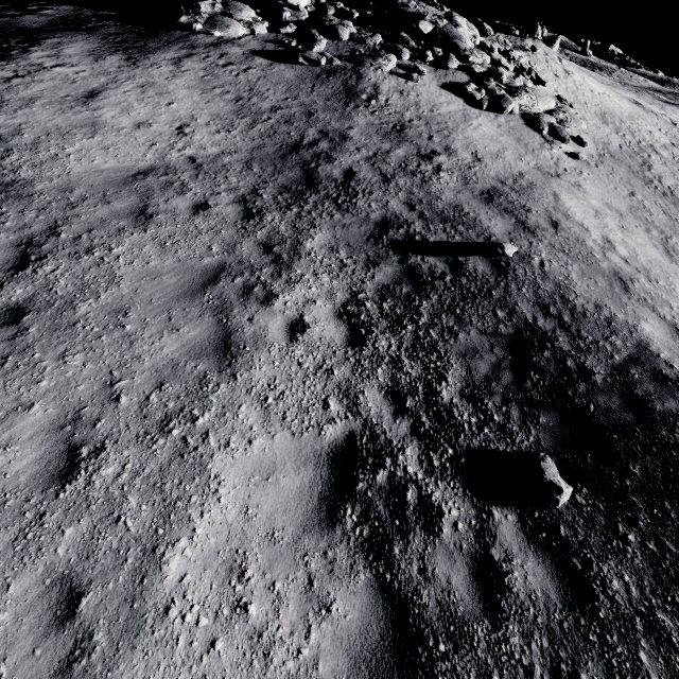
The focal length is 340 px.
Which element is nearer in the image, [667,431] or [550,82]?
[667,431]

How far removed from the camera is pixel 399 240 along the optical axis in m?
7.89

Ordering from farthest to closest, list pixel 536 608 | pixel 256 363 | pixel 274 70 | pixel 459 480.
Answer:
pixel 274 70
pixel 256 363
pixel 459 480
pixel 536 608

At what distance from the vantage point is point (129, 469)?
3.78 metres

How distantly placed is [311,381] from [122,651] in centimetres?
324

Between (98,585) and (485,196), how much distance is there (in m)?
11.3

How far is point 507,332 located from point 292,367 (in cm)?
423

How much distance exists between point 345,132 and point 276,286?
7.45 m

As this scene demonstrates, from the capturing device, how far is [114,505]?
3.53 meters

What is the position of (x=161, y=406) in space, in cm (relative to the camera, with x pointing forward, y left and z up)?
(433, 227, -86)

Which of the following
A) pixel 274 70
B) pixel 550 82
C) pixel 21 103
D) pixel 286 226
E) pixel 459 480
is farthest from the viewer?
pixel 550 82

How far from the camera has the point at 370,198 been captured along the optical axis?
28.9ft

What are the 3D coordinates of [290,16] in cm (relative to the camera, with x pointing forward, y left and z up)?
(1488, 216, 1415)

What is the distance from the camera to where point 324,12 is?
15914 millimetres

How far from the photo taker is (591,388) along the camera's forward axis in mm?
5895

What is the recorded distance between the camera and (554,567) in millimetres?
3922

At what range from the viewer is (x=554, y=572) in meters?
3.88

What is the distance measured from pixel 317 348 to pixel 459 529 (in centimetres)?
310

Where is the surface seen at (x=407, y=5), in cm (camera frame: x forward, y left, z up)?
(1662, -335, 1634)

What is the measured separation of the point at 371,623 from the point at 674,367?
6.98 metres

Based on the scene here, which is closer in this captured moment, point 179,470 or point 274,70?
point 179,470

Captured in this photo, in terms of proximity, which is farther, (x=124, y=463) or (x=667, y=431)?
(x=667, y=431)

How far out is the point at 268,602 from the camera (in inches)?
127
